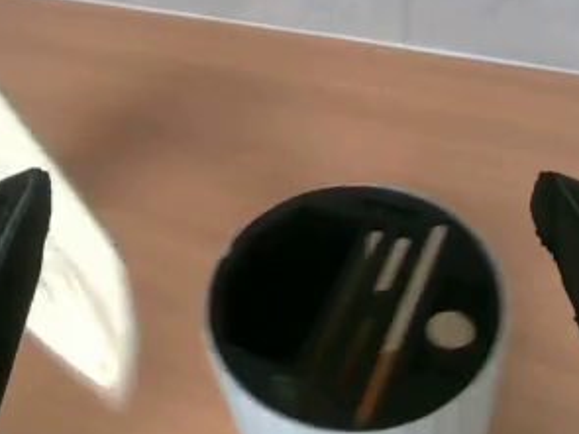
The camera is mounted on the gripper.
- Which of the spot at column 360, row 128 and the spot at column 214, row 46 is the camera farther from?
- The spot at column 214, row 46, by depth.
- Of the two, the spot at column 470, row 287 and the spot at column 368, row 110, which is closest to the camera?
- The spot at column 470, row 287, by the look of it.
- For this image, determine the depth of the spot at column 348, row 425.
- Around 11.2 inches.
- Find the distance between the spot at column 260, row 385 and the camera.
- Looks like 11.8 inches.
